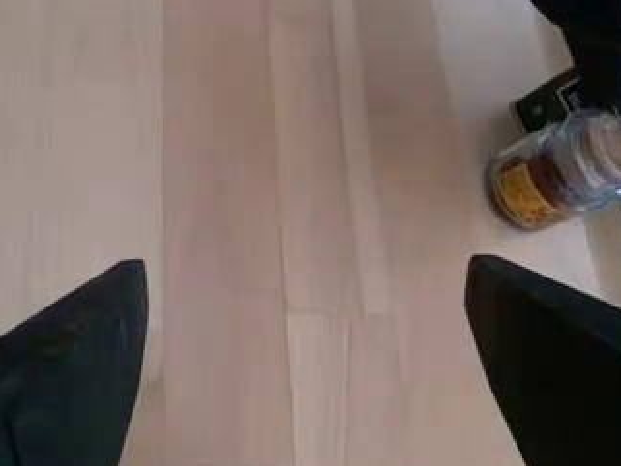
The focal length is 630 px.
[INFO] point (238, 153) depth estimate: 25.0 centimetres
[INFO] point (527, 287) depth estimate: 9.4 centimetres
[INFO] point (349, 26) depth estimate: 29.4 centimetres
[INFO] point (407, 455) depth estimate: 24.5 centimetres
